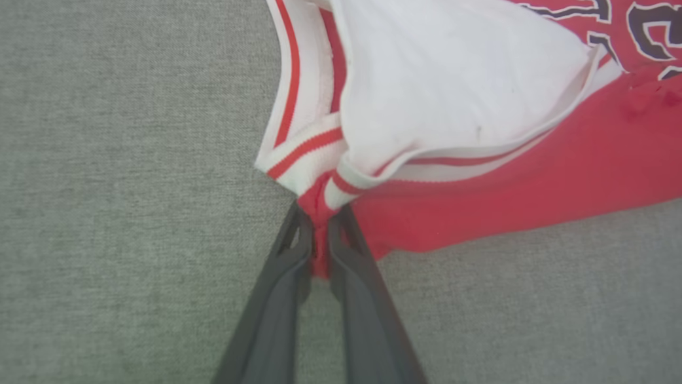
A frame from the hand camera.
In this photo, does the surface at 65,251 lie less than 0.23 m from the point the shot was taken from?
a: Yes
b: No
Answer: a
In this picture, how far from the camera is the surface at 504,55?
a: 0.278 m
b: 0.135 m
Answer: b
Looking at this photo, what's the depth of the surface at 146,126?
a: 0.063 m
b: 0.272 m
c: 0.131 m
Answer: c
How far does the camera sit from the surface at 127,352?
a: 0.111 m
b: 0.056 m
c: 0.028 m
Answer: a
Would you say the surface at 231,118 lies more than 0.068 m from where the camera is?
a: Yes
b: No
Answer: a
